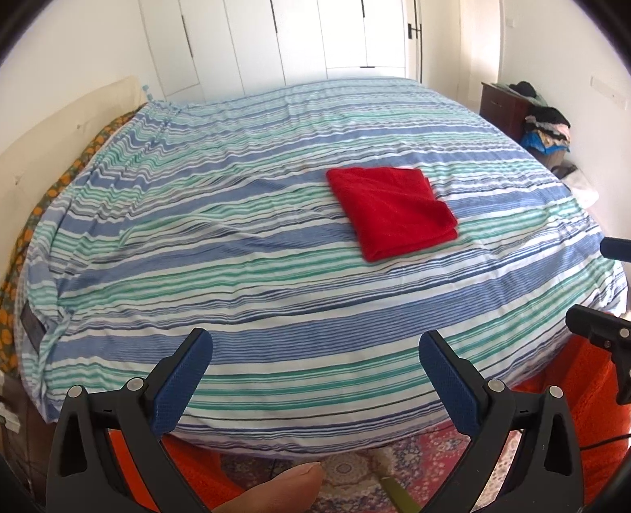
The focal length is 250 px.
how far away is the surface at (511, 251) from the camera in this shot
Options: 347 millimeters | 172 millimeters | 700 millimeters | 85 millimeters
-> 347 millimeters
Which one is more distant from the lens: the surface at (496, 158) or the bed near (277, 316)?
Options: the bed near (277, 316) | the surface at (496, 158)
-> the surface at (496, 158)
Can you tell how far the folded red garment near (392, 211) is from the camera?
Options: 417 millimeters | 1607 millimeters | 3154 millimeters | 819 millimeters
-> 417 millimeters
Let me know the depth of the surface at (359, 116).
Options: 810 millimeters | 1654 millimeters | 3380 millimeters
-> 810 millimeters
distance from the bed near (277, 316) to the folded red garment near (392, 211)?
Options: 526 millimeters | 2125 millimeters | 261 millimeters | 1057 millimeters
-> 261 millimeters
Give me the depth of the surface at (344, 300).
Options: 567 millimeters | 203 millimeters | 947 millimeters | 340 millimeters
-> 340 millimeters
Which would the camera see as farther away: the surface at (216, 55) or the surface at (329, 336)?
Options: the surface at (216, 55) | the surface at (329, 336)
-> the surface at (216, 55)
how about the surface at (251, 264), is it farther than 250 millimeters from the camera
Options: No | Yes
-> Yes
